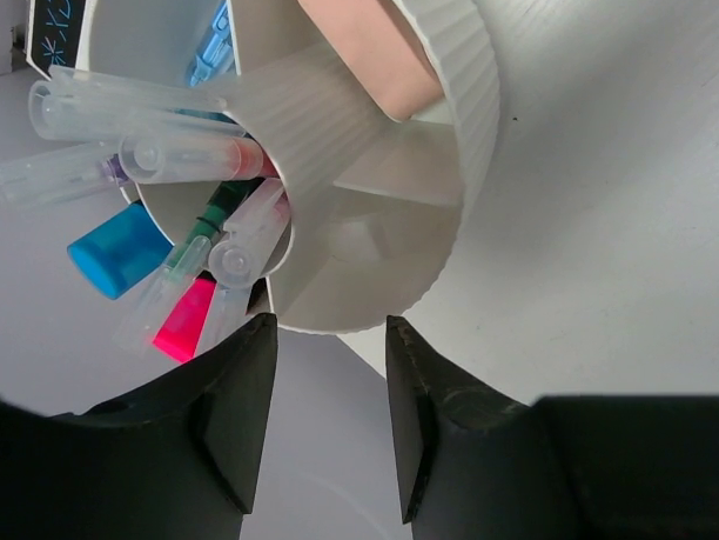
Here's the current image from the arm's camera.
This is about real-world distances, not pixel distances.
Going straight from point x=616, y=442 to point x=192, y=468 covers 0.060 m.
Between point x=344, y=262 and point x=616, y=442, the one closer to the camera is point x=616, y=442.
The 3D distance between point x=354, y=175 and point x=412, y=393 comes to 0.086 m.
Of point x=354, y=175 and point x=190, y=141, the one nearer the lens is point x=190, y=141.
